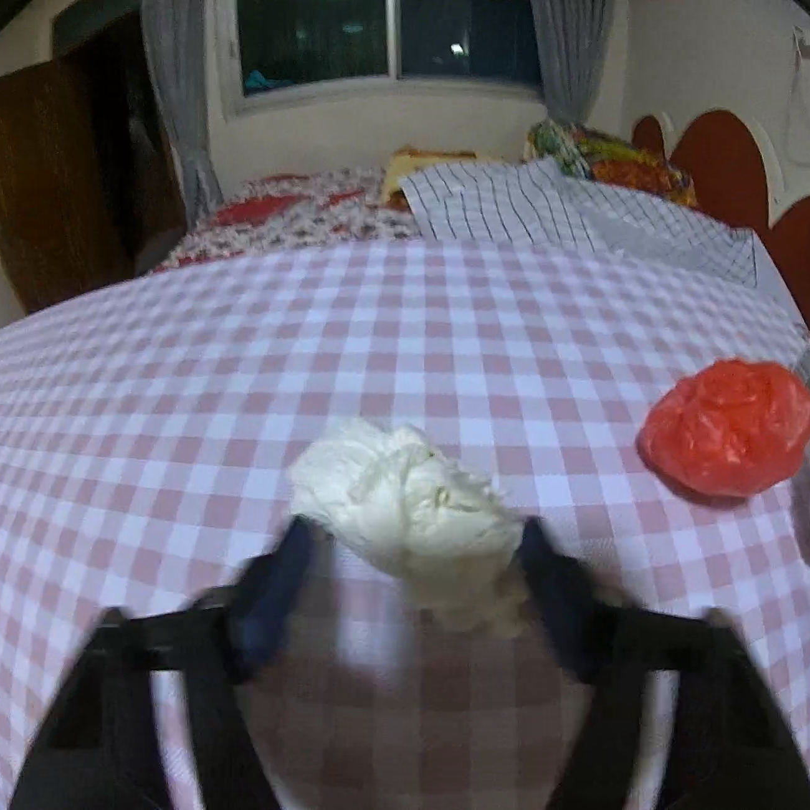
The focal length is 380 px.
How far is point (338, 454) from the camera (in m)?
0.114
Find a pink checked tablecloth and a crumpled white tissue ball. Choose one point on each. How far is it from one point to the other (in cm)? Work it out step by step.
Pink checked tablecloth: at (236, 374), depth ≈ 19.1 cm
Crumpled white tissue ball: at (404, 499), depth ≈ 9.7 cm
Offset across the image ≈ 10.3 cm
Depth offset = 19.1 - 9.7 = 9.4 cm
Distance = √(offset across the image² + depth offset²) = √(10.3² + 9.4²) = 13.9 cm
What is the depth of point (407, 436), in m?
0.114
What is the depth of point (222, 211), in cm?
117.5
